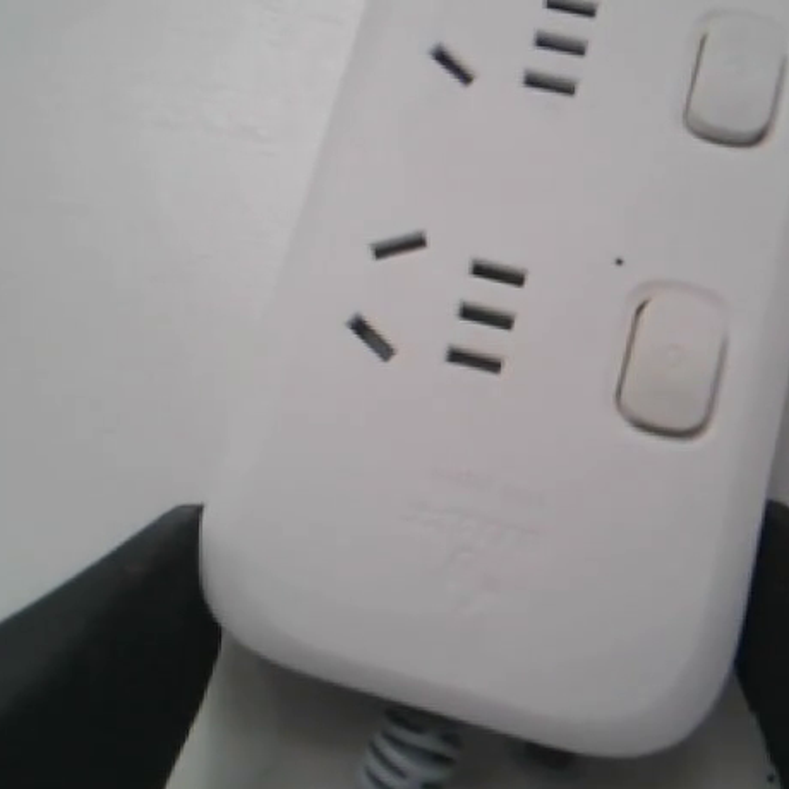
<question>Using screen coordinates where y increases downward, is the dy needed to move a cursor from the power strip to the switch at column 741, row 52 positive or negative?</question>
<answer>negative</answer>
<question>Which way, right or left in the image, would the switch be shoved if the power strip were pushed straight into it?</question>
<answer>right</answer>
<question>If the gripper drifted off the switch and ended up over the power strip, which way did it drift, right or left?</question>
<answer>left</answer>
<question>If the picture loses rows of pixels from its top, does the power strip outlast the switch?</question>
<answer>yes</answer>
